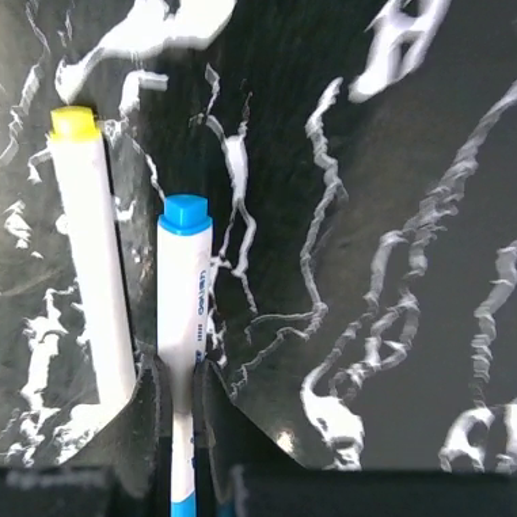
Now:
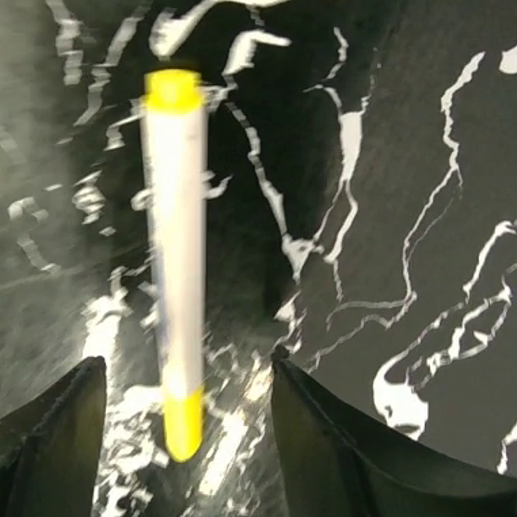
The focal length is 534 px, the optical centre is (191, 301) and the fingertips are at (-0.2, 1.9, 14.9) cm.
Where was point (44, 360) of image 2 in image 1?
out of view
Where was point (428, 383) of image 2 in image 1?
[356, 395]
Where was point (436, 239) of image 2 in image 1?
[332, 250]
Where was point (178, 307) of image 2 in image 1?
[103, 324]
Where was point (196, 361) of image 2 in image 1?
[127, 376]
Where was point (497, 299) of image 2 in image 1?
[405, 307]
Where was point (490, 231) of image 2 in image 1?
[378, 241]
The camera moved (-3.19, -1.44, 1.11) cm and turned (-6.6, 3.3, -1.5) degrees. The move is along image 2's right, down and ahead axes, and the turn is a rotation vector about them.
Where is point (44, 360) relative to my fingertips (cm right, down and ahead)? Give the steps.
Same point in image 1: out of view, so can't triangulate
Estimated depth ≈ 17.1 cm
Right of the camera = (x − centre x) × depth ÷ focal length = (44 − 191) × 17.1 ÷ 534 = -4.7 cm
Down from the camera = (y − centre y) × depth ÷ focal length = (360 − 301) × 17.1 ÷ 534 = 1.9 cm
Offset = (right, down, depth) − fingertips = (-4.7, 1.9, 17.1) − (-0.2, 1.9, 14.9) = (-4.5, 0.0, 2.2) cm
Would closing now pinch that exact spot? maybe
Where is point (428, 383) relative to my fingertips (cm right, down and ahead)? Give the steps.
Same point in image 1: (356, 395)
Lens distortion: small
Without the rotation = (356, 395) rotated by (6.6, -3.3, 1.5) degrees = (319, 335)
Shift in x = 319 − 428 = -109 px
Pixels from centre = 319 − 191 = 128 px
Depth = (focal length × move right − pixels from centre × move ahead) ÷ shift = (534 × (-3.19) − 128 × 1.11) ÷ (-109) = (-1703.46 − 142.08) ÷ (-109) = -1845.54 ÷ (-109) = 16.9 cm
Right of the camera = (x − centre x) × depth ÷ focal length = (428 − 191) × 16.9 ÷ 534 = 7.5 cm
Down from the camera = (y − centre y) × depth ÷ focal length = (383 − 301) × 16.9 ÷ 534 = 2.6 cm
Offset = (right, down, depth) − fingertips = (7.5, 2.6, 16.9) − (-0.2, 1.9, 14.9) = (7.7, 0.7, 2.0) cm
Would closing now pinch that exact spot? no
